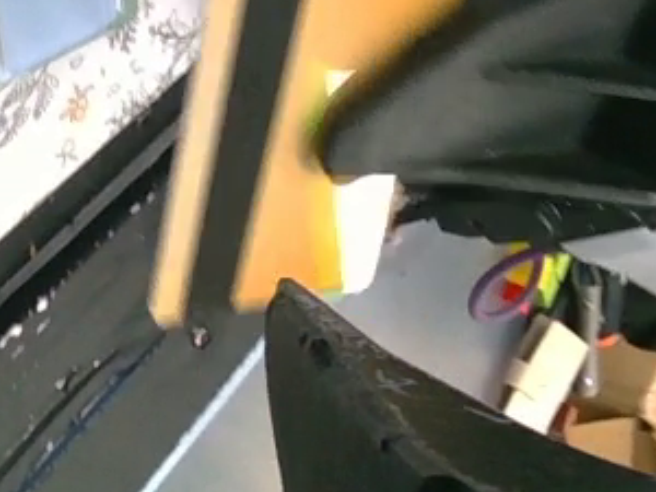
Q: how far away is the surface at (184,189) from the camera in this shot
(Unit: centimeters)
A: 17.6
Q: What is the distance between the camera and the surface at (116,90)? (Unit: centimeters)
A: 34.4
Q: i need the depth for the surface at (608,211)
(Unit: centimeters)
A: 39.2
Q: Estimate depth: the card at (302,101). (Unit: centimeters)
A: 17.7
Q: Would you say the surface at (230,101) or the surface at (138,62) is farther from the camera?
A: surface at (138,62)
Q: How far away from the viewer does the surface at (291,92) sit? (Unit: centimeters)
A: 17.5
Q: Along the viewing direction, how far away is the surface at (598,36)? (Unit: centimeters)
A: 19.6
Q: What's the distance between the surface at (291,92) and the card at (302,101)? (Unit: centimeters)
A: 0.3
